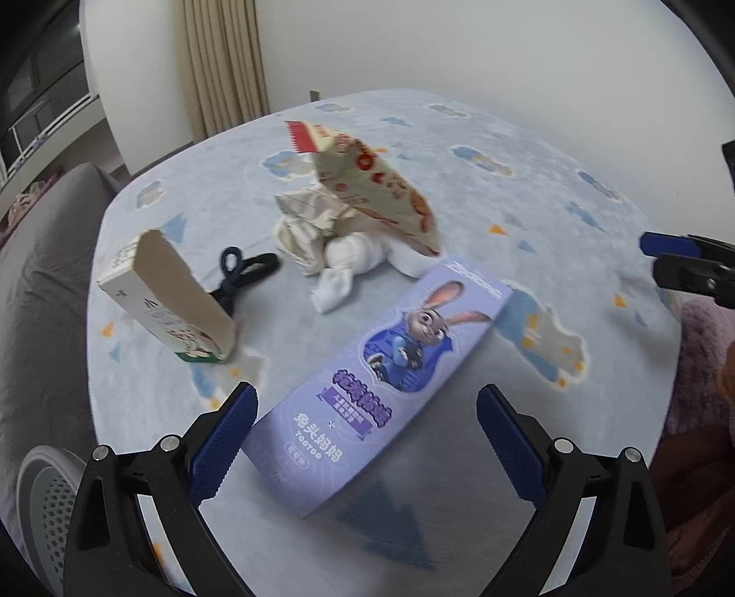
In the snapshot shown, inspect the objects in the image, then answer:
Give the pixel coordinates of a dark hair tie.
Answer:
(244, 271)

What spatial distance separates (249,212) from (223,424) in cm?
20.9

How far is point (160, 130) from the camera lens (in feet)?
3.848

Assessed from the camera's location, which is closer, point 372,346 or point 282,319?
point 372,346

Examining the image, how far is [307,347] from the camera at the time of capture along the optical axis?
158mm

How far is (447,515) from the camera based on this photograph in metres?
0.106

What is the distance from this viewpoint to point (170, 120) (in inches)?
46.15

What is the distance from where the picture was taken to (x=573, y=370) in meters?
0.146

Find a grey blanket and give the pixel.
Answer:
(42, 294)

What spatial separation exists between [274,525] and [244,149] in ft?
1.373

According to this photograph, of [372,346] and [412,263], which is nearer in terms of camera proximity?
[372,346]

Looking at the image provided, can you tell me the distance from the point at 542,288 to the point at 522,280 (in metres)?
0.018

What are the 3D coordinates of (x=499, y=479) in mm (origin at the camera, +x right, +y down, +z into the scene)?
(67, 88, 114)

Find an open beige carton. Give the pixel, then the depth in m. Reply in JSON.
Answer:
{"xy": [175, 303], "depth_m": 0.112}

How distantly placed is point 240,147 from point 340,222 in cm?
29.5

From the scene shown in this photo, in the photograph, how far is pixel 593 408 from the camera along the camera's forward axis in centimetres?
13.0

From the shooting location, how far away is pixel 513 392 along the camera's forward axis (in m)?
0.141

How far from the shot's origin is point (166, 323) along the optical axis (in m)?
0.118

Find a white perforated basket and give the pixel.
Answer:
[46,510]

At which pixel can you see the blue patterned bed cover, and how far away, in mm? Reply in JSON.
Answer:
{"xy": [528, 221], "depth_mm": 229}

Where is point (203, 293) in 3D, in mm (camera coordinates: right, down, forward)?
(-88, -8, 132)

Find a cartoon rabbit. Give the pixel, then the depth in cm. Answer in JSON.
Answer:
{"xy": [388, 377], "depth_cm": 11.5}

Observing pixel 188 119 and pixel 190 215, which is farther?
pixel 188 119
